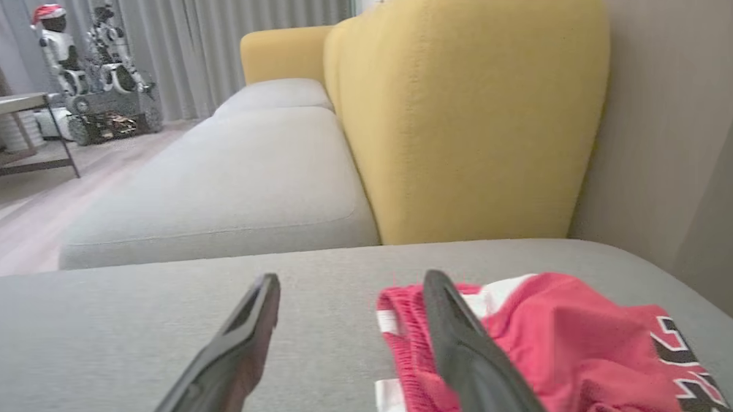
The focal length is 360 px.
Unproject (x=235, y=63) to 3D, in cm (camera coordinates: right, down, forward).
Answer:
(-122.4, -131.7, 348.2)

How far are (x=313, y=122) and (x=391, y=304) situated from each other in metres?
1.066

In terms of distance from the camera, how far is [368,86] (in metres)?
0.722

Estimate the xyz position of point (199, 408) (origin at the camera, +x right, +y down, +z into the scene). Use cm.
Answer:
(-3.0, 3.7, 5.9)

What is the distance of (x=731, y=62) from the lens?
0.394 meters

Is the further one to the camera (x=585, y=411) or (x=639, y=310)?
(x=639, y=310)

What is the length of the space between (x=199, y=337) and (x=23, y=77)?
415.3cm

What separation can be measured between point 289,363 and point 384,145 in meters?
0.407

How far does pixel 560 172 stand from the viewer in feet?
1.835

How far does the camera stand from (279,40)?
267.2cm

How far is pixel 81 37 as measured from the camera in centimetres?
316.8

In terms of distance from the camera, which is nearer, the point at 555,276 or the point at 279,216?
the point at 555,276

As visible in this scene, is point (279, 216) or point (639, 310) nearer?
point (639, 310)

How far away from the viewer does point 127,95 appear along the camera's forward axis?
117.76 inches

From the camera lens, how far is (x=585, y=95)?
0.520 metres

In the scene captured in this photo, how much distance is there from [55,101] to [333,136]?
10.233 ft

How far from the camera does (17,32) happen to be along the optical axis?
3.028 metres
